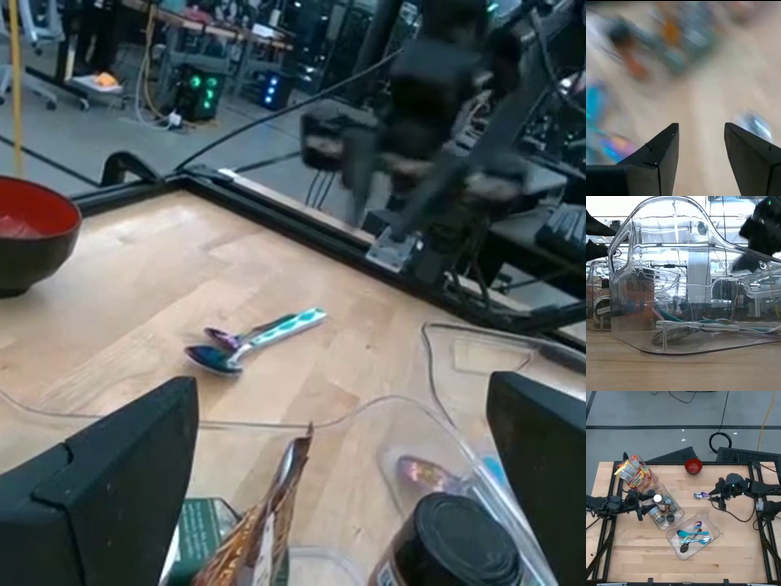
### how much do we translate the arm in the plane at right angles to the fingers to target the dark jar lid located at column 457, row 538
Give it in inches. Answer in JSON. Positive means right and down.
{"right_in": 2.1, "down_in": 3.9}

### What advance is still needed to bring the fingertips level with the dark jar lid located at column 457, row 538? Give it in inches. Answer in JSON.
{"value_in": 2.4}

